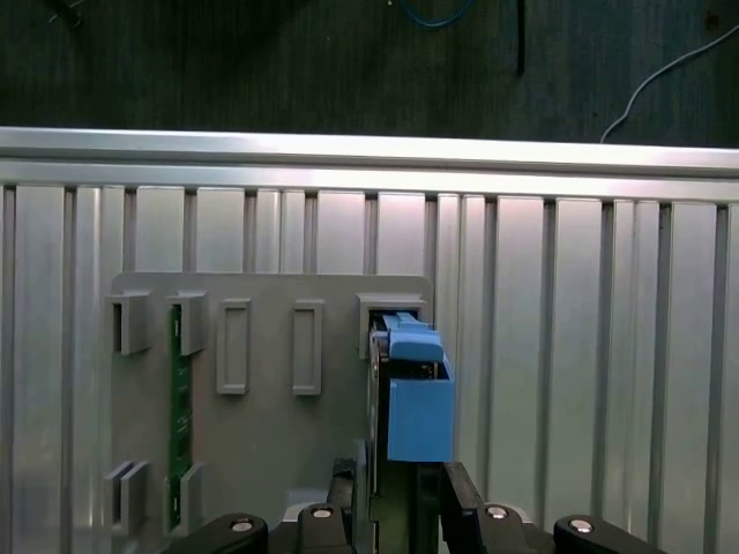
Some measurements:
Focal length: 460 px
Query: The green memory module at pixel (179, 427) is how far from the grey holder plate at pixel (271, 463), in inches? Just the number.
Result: 2.5
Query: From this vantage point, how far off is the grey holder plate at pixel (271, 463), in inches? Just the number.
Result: 11.6
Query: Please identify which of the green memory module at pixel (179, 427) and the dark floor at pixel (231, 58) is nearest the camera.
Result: green memory module
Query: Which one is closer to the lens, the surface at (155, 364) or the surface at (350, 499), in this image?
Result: surface at (350, 499)
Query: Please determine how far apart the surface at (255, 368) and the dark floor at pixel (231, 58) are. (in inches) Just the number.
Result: 41.2
